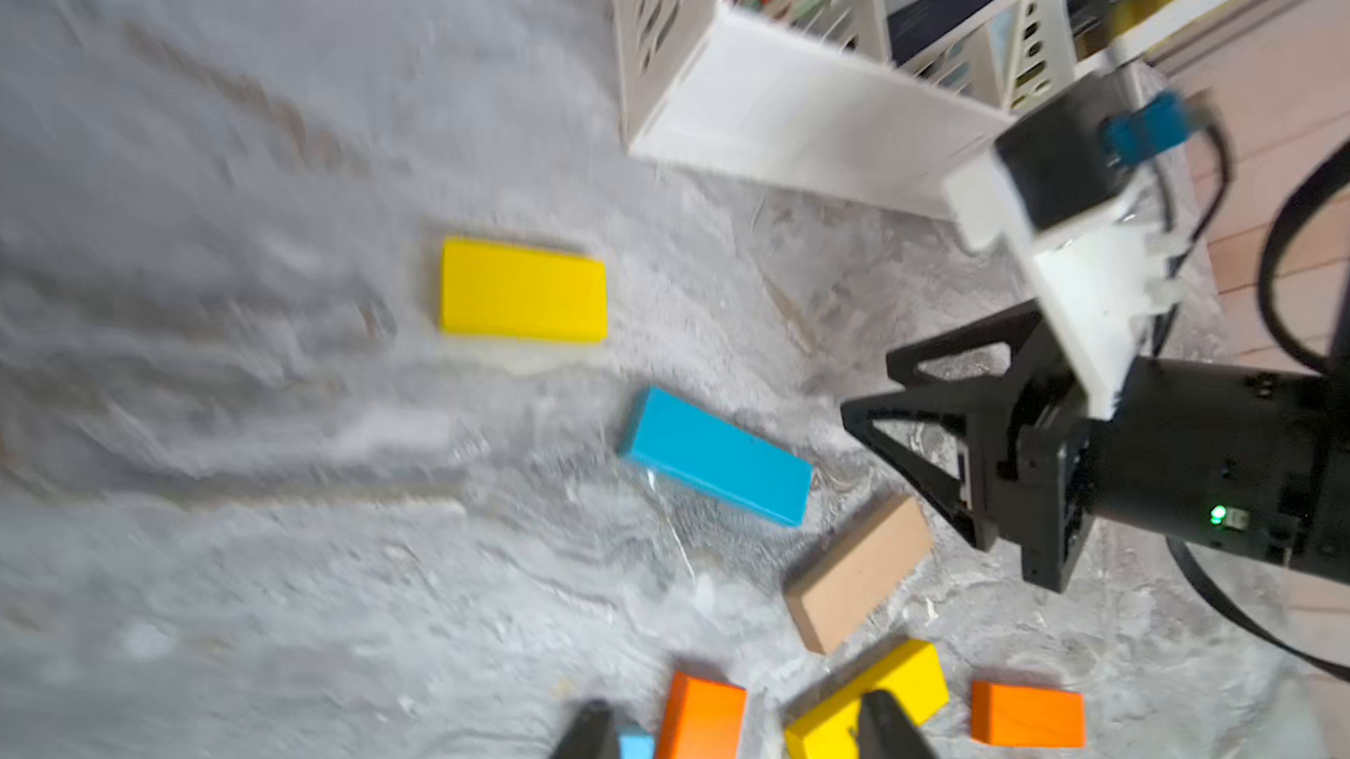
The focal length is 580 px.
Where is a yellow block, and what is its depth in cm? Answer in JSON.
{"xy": [513, 292], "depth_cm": 22.0}
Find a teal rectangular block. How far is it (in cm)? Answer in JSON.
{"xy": [681, 441], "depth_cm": 24.5}
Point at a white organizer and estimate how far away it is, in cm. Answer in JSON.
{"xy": [762, 100], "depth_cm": 24.2}
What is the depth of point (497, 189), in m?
0.240
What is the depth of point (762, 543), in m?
0.276
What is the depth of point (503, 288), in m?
0.219
